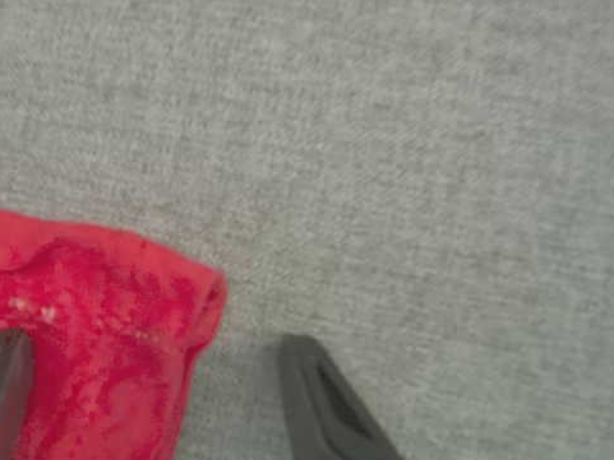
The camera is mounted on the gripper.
Point 296,254 — depth?
Options: 0.064 m | 0.105 m | 0.039 m
0.105 m
How far is point 170,278 from me, looking through this camera?
Options: 0.450 m | 0.211 m | 0.960 m | 0.099 m
0.099 m
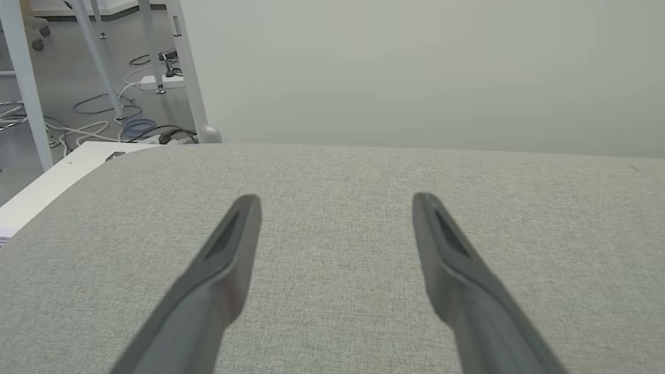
Point 611,243 — depth?
Options: 0.312 m | 0.152 m | 0.106 m | 0.218 m
0.312 m
How far is point 141,125 from me, looking through this camera?
Options: 6.405 m | 3.833 m | 1.373 m | 2.294 m
1.373 m
